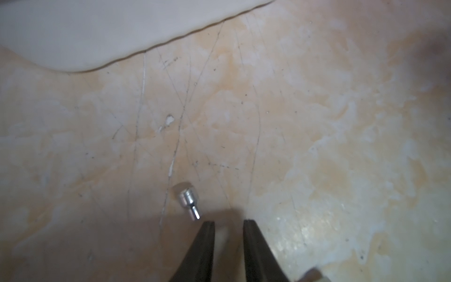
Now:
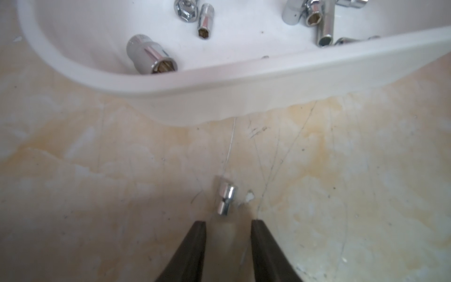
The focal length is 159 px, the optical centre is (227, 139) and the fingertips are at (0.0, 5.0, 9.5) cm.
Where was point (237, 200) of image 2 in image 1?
[157, 125]
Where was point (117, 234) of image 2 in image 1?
[41, 184]
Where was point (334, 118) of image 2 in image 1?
[240, 37]
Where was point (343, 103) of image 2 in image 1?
[247, 22]
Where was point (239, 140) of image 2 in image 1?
[151, 75]
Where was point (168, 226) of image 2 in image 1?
[93, 163]
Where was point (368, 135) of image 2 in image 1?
[272, 45]
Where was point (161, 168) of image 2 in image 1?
[76, 116]
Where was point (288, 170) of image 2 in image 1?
[203, 89]
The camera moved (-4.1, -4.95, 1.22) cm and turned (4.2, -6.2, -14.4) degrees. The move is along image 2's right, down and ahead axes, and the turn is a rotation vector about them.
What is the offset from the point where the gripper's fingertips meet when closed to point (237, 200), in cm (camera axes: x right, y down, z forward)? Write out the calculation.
Same point in image 1: (157, 125)
Lens distortion: small
Corrected for the turn = (157, 125) rotated by (-4.2, 6.2, 14.4) degrees = (181, 123)
Shift in y = 123 - 200 = -77 px
Pixels from centre = 123 - 139 = -16 px
Depth = (focal length · move down - pixels from centre · move ahead) / shift = (159 · (-4.95) - (-16) · 1.22) / (-77) = (-787.05 - (-19.52)) / (-77) = -767.53 / (-77) = 10.0 cm
Right of the camera ≈ 0.6 cm
Down from the camera ≈ 3.6 cm
From the fingertips = (right, down, depth) - fingertips = (0.6, 3.6, 10.0) - (0.0, 5.0, 9.5) = (0.6, -1.4, 0.5) cm
Between the fingers? maybe
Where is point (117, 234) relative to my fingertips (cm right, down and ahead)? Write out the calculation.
Same point in image 1: (41, 184)
Lens distortion: small
Corrected for the turn = (41, 184) rotated by (-4.2, 6.2, 14.4) degrees = (70, 150)
Shift in y = 150 - 234 = -84 px
Pixels from centre = 150 - 139 = 11 px
Depth = (focal length · move down - pixels from centre · move ahead) / shift = (159 · (-4.95) - 11 · 1.22) / (-84) = (-787.05 - 13.42) / (-84) = -800.47 / (-84) = 9.5 cm
Right of the camera ≈ -6.7 cm
Down from the camera ≈ 5.4 cm
From the fingertips = (right, down, depth) - fingertips = (-6.7, 5.4, 9.5) - (0.0, 5.0, 9.5) = (-6.7, 0.4, 0.0) cm
Between the fingers? no
